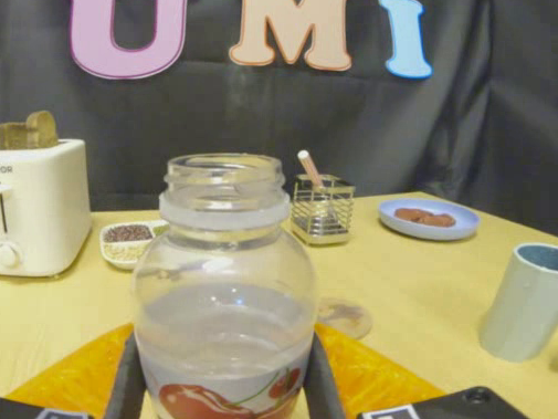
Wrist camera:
Calculate the distance from the spot at pixel 453,71 to the spot at pixel 235,144. Report lengths in inches.
Answer: 32.7 inches.
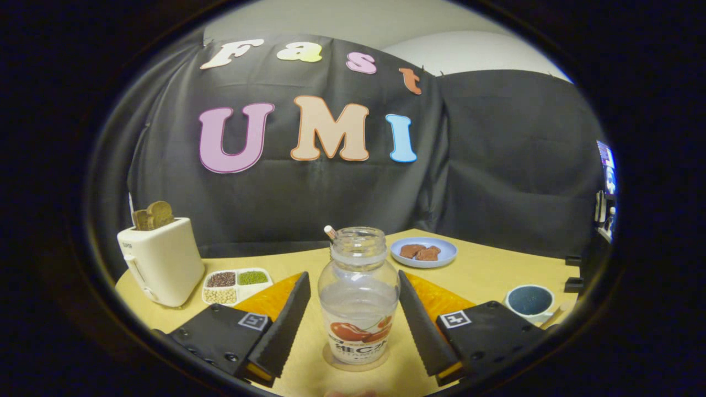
Calculate the distance from the spot at pixel 468,166 to the spot at pixel 455,177. Report lengths in inches.
Answer: 5.2 inches.
